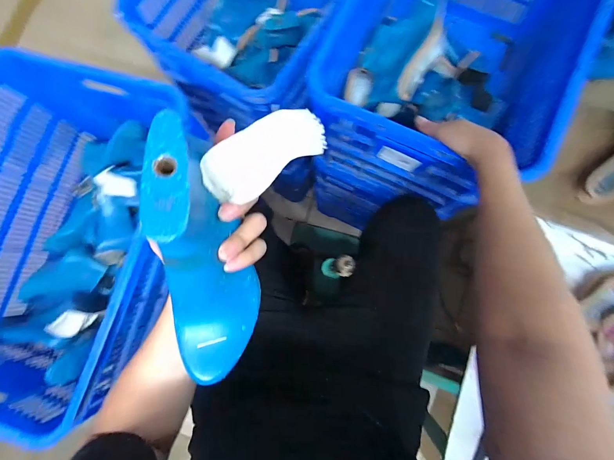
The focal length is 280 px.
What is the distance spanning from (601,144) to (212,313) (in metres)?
0.796

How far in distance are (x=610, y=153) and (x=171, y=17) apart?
3.410 ft

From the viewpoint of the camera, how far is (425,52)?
2.011 feet

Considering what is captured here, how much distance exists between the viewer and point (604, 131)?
1.900 ft

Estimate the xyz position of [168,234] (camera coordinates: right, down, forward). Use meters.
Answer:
(-0.092, 0.003, 0.184)

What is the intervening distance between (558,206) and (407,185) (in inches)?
12.70

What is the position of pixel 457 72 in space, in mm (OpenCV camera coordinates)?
(385, -402, 706)

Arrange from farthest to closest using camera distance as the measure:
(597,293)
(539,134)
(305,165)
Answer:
(305,165) → (597,293) → (539,134)

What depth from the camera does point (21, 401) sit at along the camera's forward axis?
1.571 feet

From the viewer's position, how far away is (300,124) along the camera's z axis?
0.199 metres

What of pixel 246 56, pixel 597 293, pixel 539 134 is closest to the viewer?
pixel 539 134

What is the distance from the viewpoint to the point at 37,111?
61.6cm

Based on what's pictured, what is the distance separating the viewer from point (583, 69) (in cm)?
45.3

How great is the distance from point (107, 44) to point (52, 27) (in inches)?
11.53

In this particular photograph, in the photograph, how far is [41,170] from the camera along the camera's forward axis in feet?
2.181

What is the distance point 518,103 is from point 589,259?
35.4cm

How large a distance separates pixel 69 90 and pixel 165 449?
767mm

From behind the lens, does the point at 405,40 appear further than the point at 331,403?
Yes

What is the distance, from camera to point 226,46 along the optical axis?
74.6cm

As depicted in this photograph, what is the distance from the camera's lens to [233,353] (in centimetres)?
27.8

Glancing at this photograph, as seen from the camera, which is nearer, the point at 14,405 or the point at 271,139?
the point at 271,139

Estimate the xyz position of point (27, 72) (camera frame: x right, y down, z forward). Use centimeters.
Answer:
(-57.7, -32.5, 57.2)

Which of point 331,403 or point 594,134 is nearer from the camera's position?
point 331,403
